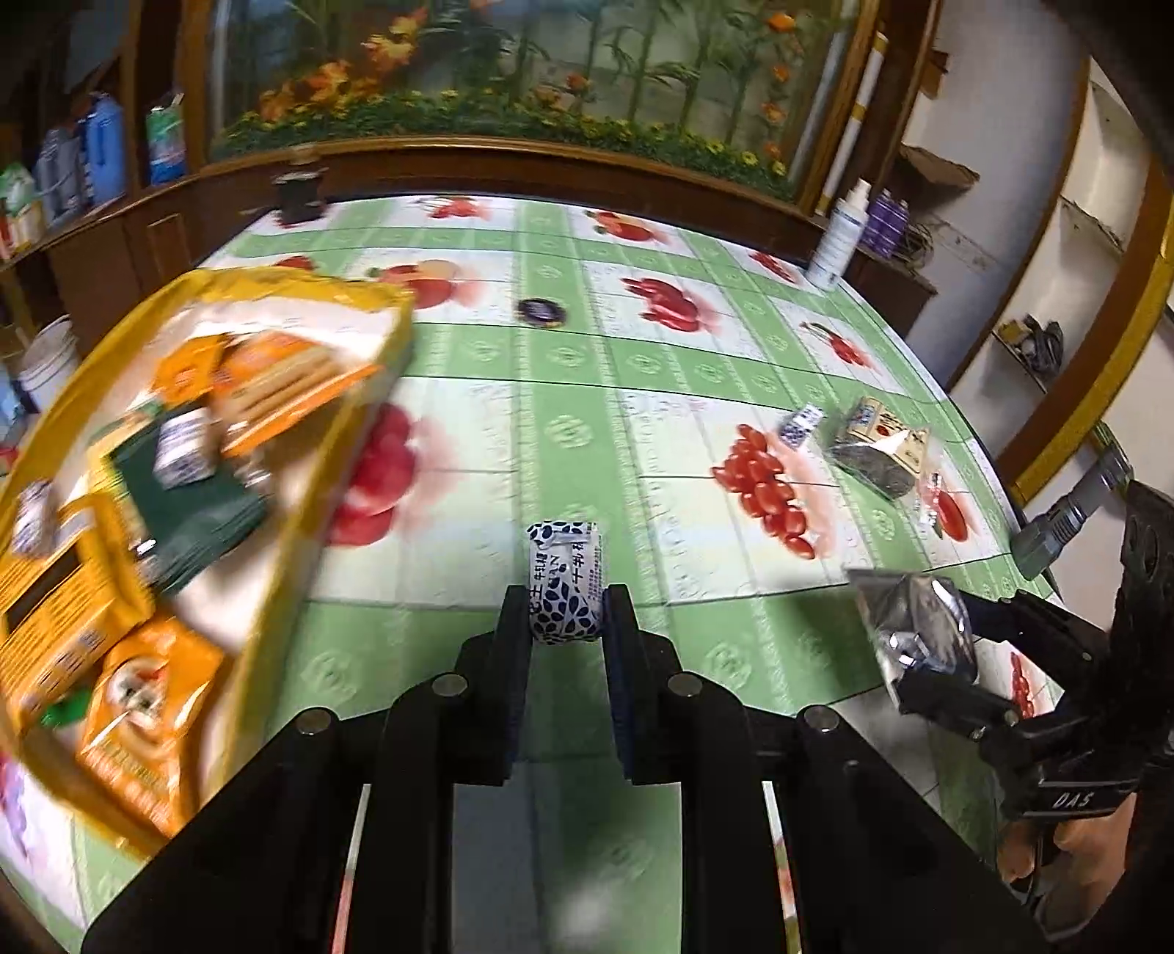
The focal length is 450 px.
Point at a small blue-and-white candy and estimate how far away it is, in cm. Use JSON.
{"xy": [563, 588], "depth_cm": 11.6}
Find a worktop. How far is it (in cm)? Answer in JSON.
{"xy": [661, 382], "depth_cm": 27.6}
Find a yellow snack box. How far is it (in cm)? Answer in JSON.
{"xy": [184, 470], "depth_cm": 12.1}
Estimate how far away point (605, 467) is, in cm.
22.2
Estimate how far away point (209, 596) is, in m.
0.137
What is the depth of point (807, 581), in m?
0.198
